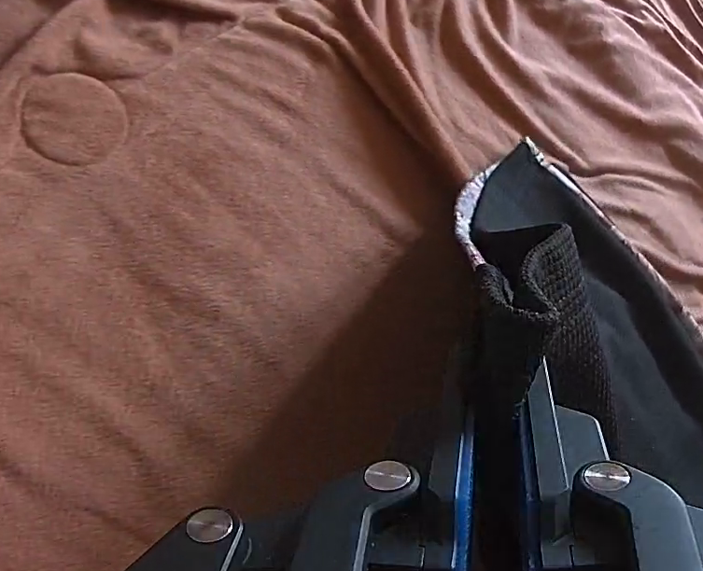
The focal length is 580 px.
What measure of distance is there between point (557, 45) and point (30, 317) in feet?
1.483

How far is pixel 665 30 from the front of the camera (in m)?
0.538

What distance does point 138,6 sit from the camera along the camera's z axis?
276 mm

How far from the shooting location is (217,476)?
0.215m

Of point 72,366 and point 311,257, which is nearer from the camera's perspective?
point 72,366

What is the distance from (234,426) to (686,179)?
0.453m

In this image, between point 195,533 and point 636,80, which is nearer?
point 195,533

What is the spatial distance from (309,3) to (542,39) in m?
0.222

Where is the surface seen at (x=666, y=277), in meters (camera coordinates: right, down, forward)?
(0.245, -0.002, 0.402)

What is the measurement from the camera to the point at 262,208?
270 millimetres

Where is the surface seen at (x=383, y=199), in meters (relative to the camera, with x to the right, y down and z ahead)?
(0.017, -0.046, 0.304)

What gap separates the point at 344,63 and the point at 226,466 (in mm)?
237

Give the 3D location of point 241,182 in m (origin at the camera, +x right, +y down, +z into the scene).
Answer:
(-0.054, -0.048, 0.271)

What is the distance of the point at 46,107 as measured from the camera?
23.5cm

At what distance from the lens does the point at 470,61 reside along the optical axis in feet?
1.255

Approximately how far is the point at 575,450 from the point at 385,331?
0.616 feet

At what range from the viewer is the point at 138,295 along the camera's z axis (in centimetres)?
23.0

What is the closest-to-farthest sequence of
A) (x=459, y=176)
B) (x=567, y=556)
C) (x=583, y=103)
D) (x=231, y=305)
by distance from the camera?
(x=567, y=556)
(x=231, y=305)
(x=459, y=176)
(x=583, y=103)

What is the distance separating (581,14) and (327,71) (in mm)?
288

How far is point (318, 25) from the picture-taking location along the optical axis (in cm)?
32.9

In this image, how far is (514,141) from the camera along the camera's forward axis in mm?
380

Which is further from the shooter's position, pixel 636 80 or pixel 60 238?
pixel 636 80

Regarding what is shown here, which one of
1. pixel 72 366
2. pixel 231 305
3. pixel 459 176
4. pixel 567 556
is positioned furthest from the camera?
pixel 459 176
